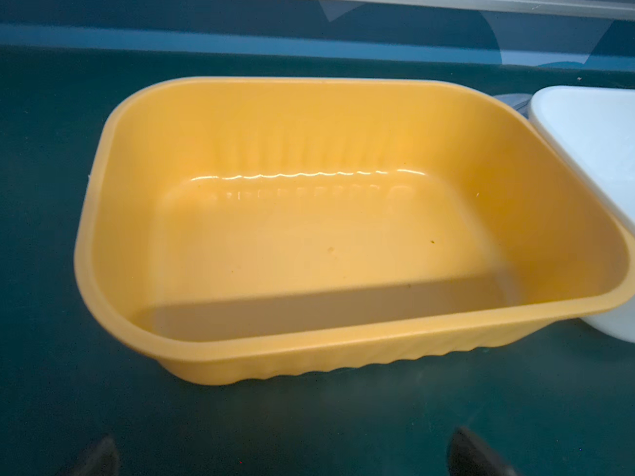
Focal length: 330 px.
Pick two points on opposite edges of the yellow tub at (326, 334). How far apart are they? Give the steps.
Physical size: about 23.3 cm
Edge pixels: (75, 248), (582, 182)
Size in the image = sqrt((582 - 75)^2 + (248 - 182)^2) = 511 px
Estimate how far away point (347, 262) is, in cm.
20.4
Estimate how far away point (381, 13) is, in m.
0.350
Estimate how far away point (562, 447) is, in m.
0.158
